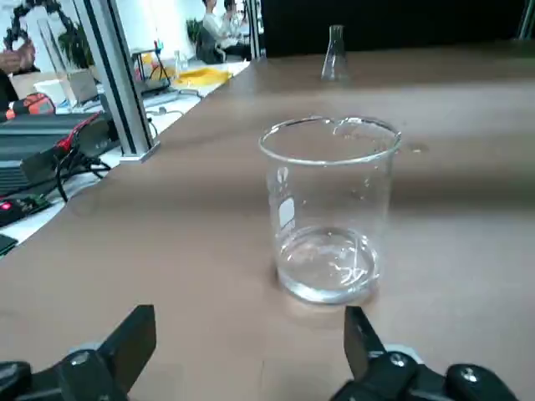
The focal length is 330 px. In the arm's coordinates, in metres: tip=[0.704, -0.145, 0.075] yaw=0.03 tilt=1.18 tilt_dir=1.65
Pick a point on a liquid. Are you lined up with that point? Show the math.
Liquid: pixel (328, 263)
Where the gripper would land, going straight down: (269, 396)
Offset right in the image: about 0.048 m
Offset up in the image: about 0.086 m
Image right, in the arm's axes = (cos(yaw), sin(yaw)) = (cos(0.03), sin(0.03)) = (1.000, 0.030)
Image up, in the arm's axes = (-sin(yaw), cos(yaw)) = (-0.030, 1.000)
Move = offset right * image right + offset up * image up = 0.048 * (1.000, 0.030) + 0.086 * (-0.030, 1.000) = (0.045, 0.087) m
Target = tip + move = (0.704, -0.145) + (0.045, 0.087) = (0.749, -0.058) m
Distance to move = sqrt(0.045^2 + 0.087^2) = 0.098 m
Lined up (within 0.02 m)? 0.098 >= 0.02, so no
